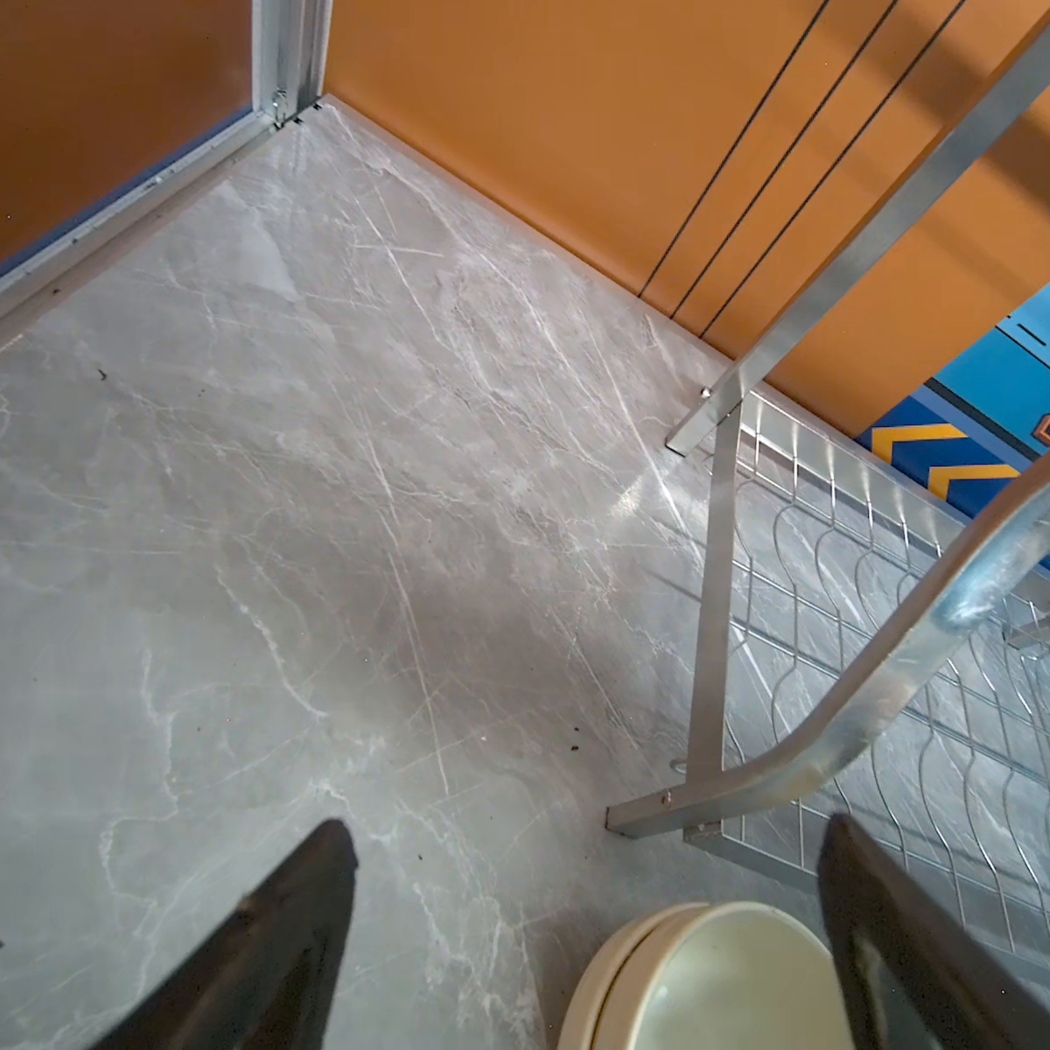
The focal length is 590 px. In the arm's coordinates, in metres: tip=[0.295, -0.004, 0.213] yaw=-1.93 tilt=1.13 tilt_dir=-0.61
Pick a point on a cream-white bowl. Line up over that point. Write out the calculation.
Cream-white bowl: pixel (729, 978)
Where the gripper would land: (367, 907)
Gap right in the picture ≈ 0.133 m
Gap up in the picture ≈ -0.023 m
Picture right, in the arm's axes = (cos(yaw), sin(yaw)) = (cos(-1.93), sin(-1.93)) = (-0.352, -0.936)
Picture up, in the arm's axes = (-sin(yaw), cos(yaw)) = (0.936, -0.352)
Move = gap right × picture right + gap up × picture up = 0.133 × (-0.352, -0.936) + (-0.023) × (0.936, -0.352) = (-0.068, -0.116) m
Target = tip + move = (0.295, -0.004) + (-0.068, -0.116) = (0.227, -0.120) m
Length of the move = √((-0.068)² + (-0.116)²) = 0.134 m
Lined up already (within 0.02 m)? 0.134 ≥ 0.02, so no
